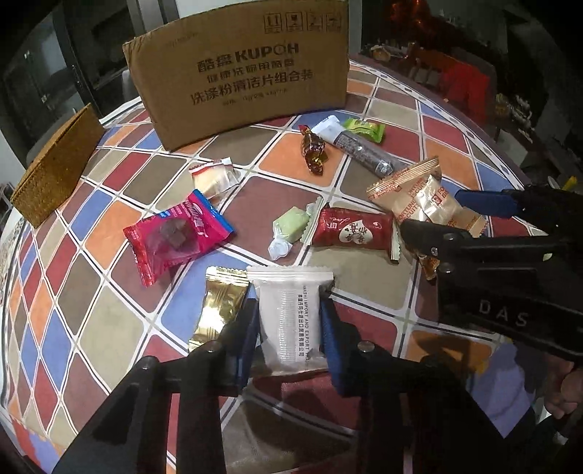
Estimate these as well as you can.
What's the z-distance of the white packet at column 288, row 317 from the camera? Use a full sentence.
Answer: Measured from the camera, the white packet at column 288, row 317 is 104 mm away.
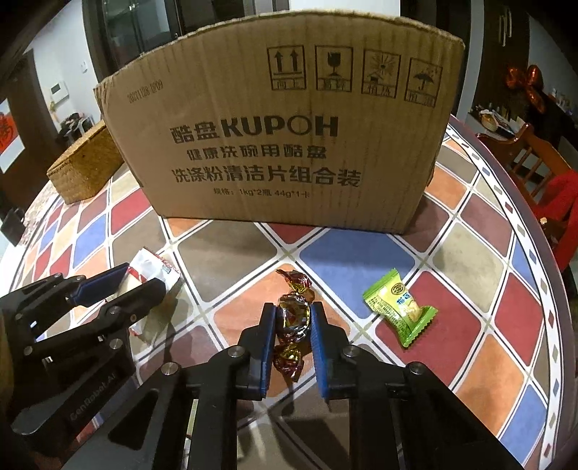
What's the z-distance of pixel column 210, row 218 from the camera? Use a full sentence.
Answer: Measured from the camera, pixel column 210, row 218 is 190 mm away.
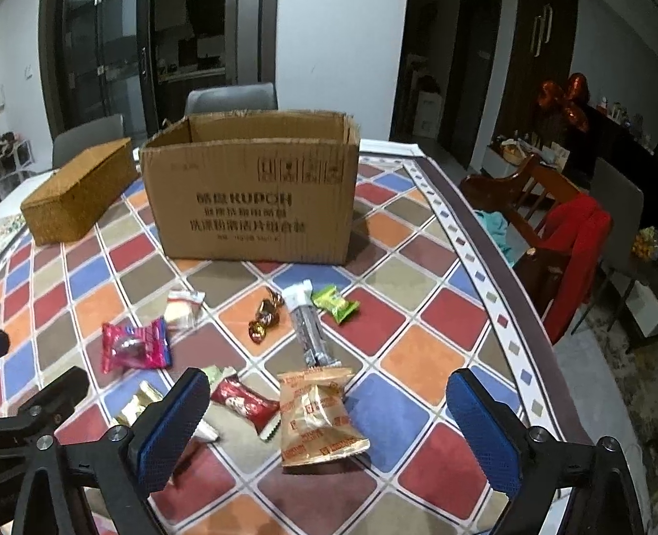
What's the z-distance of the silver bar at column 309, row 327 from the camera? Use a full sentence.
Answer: Measured from the camera, the silver bar at column 309, row 327 is 268 mm away.
